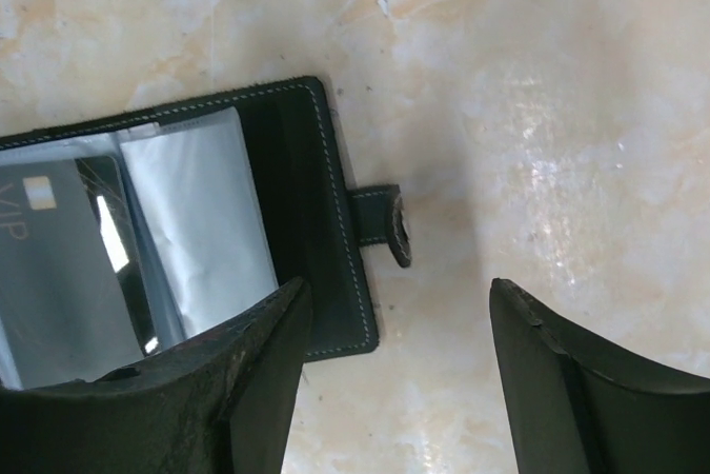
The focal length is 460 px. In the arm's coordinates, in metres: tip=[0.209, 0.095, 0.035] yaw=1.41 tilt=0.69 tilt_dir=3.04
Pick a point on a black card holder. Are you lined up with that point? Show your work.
Black card holder: at (326, 220)
Where the gripper would land if it went straight down: (406, 267)
Offset right in the image ≈ -0.029 m
Offset up in the image ≈ 0.019 m
Image right, in the arm's axes = (cos(yaw), sin(yaw)) = (cos(1.41), sin(1.41)) = (0.160, 0.987)
Image up, in the arm's axes = (-sin(yaw), cos(yaw)) = (-0.987, 0.160)
Move = offset right × image right + offset up × image up = -0.029 × (0.160, 0.987) + 0.019 × (-0.987, 0.160) = (-0.023, -0.026) m
Goal = tip + move = (0.209, 0.095) + (-0.023, -0.026) = (0.186, 0.069) m
Distance to move = √((-0.023)² + (-0.026)²) = 0.035 m
Lined up (within 0.02 m)? 0.035 ≥ 0.02, so no
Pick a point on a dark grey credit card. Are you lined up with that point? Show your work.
Dark grey credit card: at (51, 215)
Where the gripper would land if it went straight down: (406, 267)
Offset right in the image ≈ -0.121 m
Offset up in the image ≈ 0.022 m
Image right, in the arm's axes = (cos(yaw), sin(yaw)) = (cos(1.41), sin(1.41)) = (0.160, 0.987)
Image up, in the arm's axes = (-sin(yaw), cos(yaw)) = (-0.987, 0.160)
Move = offset right × image right + offset up × image up = -0.121 × (0.160, 0.987) + 0.022 × (-0.987, 0.160) = (-0.041, -0.116) m
Goal = tip + move = (0.209, 0.095) + (-0.041, -0.116) = (0.168, -0.021) m
Distance to move = √((-0.041)² + (-0.116)²) = 0.123 m
Lined up (within 0.02 m)? 0.123 ≥ 0.02, so no
